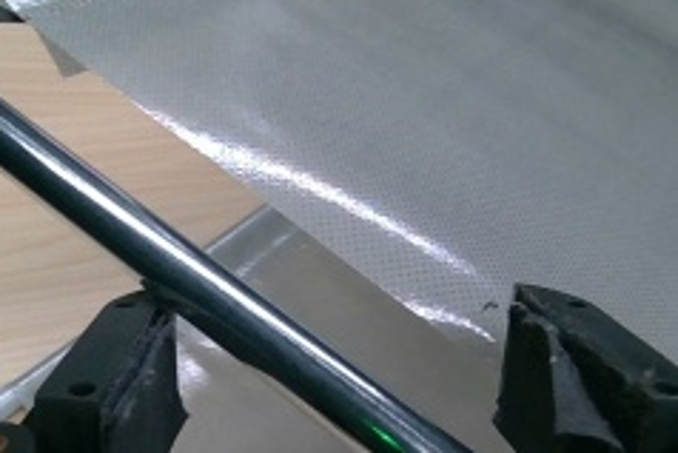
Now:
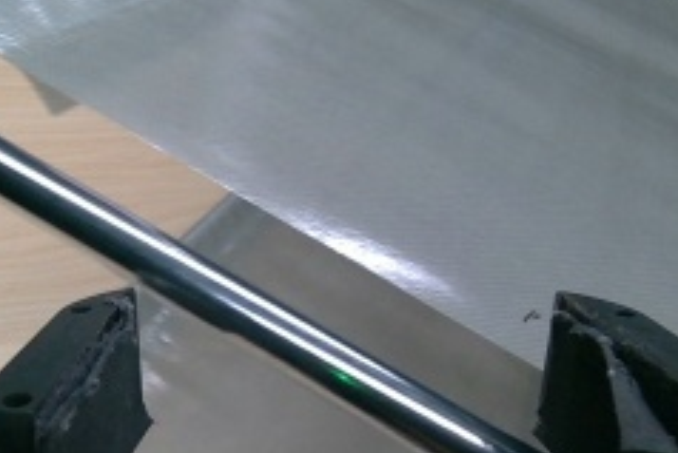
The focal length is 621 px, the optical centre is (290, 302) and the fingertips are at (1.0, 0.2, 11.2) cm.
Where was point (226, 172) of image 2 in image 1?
[511, 252]
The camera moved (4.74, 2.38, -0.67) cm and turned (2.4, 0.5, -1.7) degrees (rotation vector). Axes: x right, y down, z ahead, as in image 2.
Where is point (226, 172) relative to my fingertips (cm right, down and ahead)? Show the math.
Same point in image 1: (511, 252)
Lens distortion: small
Corrected for the turn = (511, 252) rotated by (-2.4, -0.5, 1.7) degrees = (505, 285)
Disparity in x = 505 - 226 = 279 px
Pixels from centre = 505 - 290 = 215 px
Depth = (focal length * move right - pixels from centre * move ahead) / disparity = (621 * 4.74 - 215 * (-0.67)) / 279 = (2943.54 - (-144.05)) / 279 = 3087.59 / 279 = 11.1 cm
Right of the camera = (x - centre x) * depth / focal length = (226 - 290) * 11.1 / 621 = -1.1 cm
Down from the camera = (y - centre y) * depth / focal length = (172 - 302) * 11.1 / 621 = -2.3 cm
From the fingertips = (right, down, depth) - fingertips = (-1.1, -2.3, 11.1) - (1.0, 0.2, 11.2) = (-2.1, -2.5, -0.1) cm
Between the fingers? no
